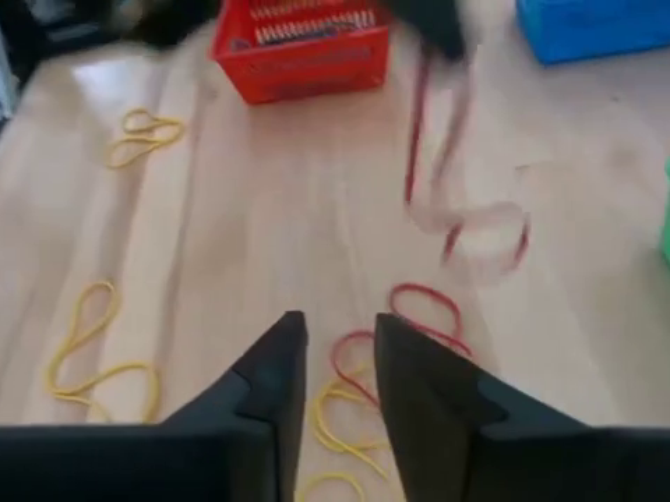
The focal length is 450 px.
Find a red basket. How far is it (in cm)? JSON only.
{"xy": [296, 48], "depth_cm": 34.9}
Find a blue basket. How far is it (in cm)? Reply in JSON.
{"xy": [572, 28], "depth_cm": 32.7}
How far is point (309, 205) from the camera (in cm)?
32.5
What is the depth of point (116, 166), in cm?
40.0
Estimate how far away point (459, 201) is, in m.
0.299
